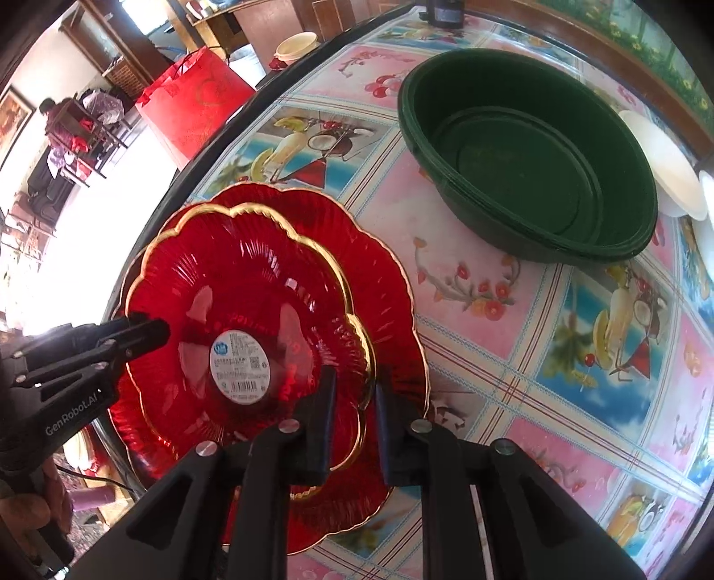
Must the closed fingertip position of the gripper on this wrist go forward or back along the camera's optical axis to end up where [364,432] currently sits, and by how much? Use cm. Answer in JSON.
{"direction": "back", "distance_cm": 1.9}

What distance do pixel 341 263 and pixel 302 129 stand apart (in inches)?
6.37

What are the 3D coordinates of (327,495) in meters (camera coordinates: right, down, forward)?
(-0.012, 0.087, 0.101)

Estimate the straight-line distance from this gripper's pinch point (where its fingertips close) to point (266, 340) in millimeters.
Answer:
54

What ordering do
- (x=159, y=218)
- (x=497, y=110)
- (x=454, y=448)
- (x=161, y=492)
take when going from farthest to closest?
(x=159, y=218) > (x=497, y=110) > (x=454, y=448) > (x=161, y=492)

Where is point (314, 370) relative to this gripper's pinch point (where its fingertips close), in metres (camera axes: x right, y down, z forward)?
(-0.022, -0.001, 0.009)

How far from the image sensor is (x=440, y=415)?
13.5cm

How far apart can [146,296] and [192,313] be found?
34mm

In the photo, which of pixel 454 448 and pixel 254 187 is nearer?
pixel 454 448

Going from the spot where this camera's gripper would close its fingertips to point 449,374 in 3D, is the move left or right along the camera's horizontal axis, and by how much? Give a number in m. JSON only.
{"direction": "right", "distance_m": 0.050}

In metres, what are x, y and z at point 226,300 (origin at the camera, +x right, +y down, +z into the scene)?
(-0.075, -0.001, 0.150)

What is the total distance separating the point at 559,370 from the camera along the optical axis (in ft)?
0.415

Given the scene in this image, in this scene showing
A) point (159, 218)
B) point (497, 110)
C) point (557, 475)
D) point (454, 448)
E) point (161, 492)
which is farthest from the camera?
point (159, 218)

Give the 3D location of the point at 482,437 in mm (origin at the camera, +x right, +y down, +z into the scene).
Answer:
(71, 75, 127)

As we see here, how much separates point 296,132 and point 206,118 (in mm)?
372

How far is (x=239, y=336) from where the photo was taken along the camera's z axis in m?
0.148

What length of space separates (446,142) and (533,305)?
0.128 metres

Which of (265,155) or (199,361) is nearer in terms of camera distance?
(199,361)

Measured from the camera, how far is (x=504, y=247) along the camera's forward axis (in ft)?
0.458

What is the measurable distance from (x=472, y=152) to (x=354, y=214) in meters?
0.102

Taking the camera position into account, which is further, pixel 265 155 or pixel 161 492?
pixel 265 155

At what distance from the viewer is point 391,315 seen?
4.51 inches

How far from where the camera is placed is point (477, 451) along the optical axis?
6.9 cm

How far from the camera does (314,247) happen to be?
118 mm

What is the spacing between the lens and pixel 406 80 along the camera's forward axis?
121mm

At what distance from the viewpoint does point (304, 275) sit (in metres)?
0.130

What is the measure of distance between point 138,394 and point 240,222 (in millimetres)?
132
